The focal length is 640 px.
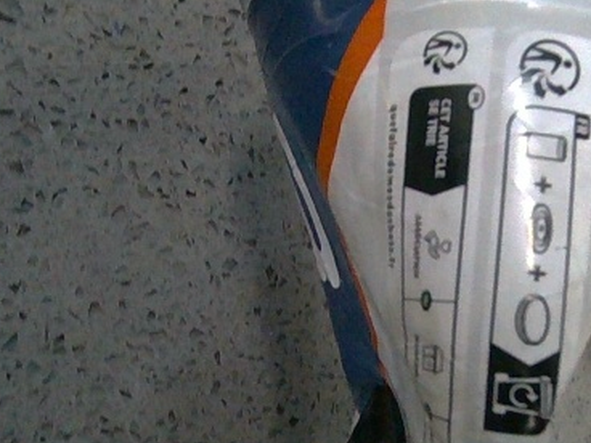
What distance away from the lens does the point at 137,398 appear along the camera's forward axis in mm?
123

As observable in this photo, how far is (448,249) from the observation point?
0.061 meters

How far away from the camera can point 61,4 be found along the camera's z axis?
0.384 ft

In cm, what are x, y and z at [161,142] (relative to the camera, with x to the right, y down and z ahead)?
(-2.6, -1.5, 12.8)

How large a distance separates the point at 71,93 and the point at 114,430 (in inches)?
2.41

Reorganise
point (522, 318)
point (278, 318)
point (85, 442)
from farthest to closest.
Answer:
1. point (278, 318)
2. point (85, 442)
3. point (522, 318)

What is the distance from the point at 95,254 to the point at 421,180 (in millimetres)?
74

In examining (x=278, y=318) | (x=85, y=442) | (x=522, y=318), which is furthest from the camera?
(x=278, y=318)

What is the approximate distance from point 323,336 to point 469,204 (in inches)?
3.86

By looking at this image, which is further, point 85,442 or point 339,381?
point 339,381

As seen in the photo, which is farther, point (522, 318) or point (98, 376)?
point (98, 376)

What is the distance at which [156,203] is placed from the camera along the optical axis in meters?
0.127

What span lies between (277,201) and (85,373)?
55 millimetres

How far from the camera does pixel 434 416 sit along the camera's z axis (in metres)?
0.062

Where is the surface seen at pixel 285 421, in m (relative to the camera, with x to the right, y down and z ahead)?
(-0.002, 0.046, 0.145)

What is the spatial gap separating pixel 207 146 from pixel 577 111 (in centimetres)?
8.7

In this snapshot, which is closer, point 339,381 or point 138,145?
point 138,145

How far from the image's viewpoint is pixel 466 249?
0.198 ft

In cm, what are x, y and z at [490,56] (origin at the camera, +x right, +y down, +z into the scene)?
(1.9, -1.6, 6.3)

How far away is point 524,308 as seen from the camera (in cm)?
5.8

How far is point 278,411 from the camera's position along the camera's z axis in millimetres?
144

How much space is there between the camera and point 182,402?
129 mm
